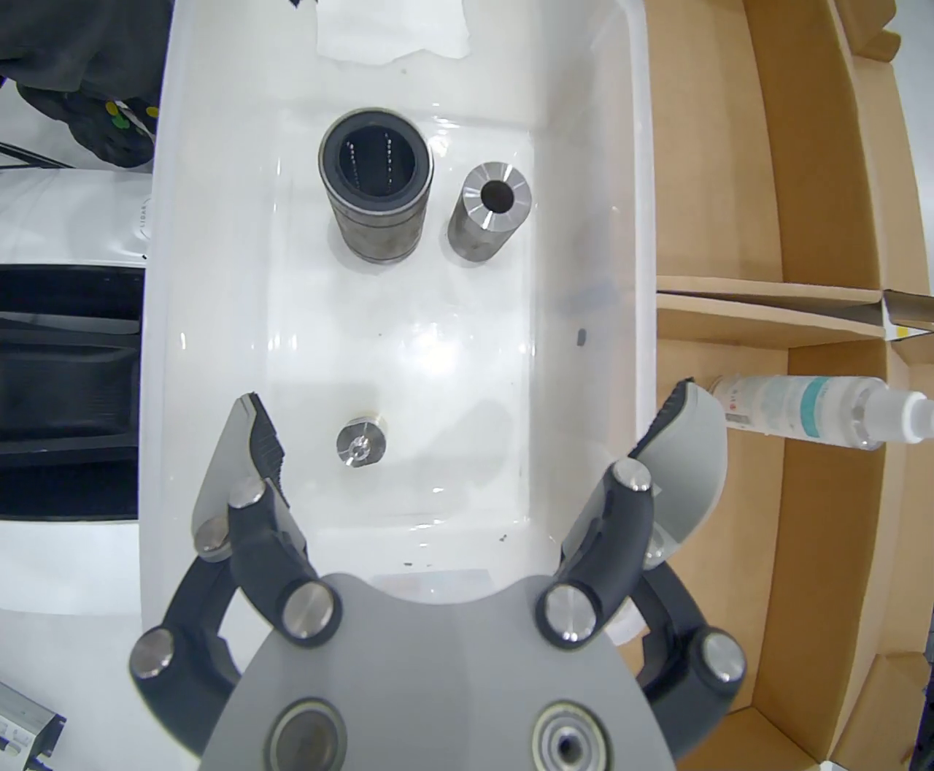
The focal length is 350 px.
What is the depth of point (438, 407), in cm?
22.8
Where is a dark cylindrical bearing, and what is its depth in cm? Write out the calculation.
Pixel: (374, 159)
Edges: (330, 201), (433, 166)
Apparent size = sqrt((433 - 330)^2 + (201 - 166)^2) = 109 px
True size ≈ 4.9 cm
Distance from the camera = focal length * true size / apparent size = 350 * 4.9 / 109 = 15.7 cm
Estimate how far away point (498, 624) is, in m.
0.056
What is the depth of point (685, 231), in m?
0.256
